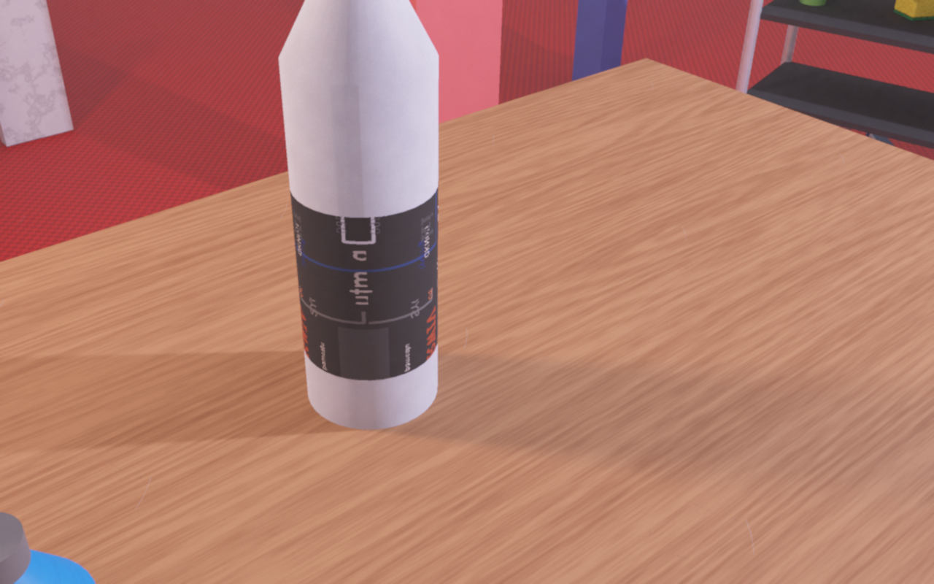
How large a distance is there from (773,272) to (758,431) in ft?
0.680

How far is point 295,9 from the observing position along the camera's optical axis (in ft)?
11.500

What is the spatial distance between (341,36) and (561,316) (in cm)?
31.5

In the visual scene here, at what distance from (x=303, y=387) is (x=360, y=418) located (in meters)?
0.061

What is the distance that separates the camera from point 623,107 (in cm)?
109.9

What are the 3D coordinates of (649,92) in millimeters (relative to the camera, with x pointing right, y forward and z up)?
(212, 1140, 231)

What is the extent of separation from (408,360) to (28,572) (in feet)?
0.930

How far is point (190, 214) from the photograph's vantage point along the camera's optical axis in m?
0.871

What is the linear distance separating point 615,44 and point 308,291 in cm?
236.1

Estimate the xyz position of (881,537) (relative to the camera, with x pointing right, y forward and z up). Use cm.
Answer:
(23.7, 56.4, -14.1)

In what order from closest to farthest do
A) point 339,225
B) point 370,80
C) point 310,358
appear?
1. point 370,80
2. point 339,225
3. point 310,358

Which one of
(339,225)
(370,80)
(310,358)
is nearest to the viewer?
(370,80)

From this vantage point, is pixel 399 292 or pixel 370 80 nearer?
pixel 370 80

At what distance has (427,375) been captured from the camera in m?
0.639

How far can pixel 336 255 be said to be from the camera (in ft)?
1.856

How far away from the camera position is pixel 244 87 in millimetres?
2866

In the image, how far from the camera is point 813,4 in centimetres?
189.7

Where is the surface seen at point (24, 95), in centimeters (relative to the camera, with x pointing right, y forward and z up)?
(-110.8, 246.3, 49.1)

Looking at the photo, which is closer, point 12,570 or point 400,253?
point 12,570

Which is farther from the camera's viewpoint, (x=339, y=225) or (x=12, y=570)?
(x=339, y=225)

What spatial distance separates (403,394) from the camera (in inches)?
24.69

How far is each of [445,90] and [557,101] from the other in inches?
32.08

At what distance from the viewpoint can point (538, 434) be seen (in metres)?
0.633
